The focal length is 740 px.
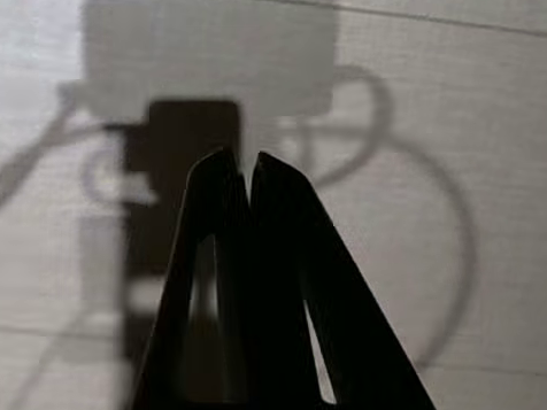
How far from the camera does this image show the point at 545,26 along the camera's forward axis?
393mm

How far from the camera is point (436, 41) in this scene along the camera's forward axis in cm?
38.7

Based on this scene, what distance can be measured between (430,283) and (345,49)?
144 mm

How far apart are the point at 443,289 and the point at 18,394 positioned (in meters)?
0.251

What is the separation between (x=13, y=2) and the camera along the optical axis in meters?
0.344

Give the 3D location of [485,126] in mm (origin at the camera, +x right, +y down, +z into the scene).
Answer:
(110, -42, 407)

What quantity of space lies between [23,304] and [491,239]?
0.263m

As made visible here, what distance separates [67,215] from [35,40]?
9.3 cm

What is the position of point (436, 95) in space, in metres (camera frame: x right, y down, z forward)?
(0.082, -0.057, 0.396)

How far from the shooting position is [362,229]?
1.364ft

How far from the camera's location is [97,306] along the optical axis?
1.330 feet

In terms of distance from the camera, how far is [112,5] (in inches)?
13.89

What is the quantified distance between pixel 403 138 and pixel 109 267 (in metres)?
0.172

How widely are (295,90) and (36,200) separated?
0.147m

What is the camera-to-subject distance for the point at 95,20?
0.354 metres

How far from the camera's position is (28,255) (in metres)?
0.389

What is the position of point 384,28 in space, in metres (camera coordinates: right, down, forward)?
(0.053, -0.089, 0.380)

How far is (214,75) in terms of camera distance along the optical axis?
373 mm
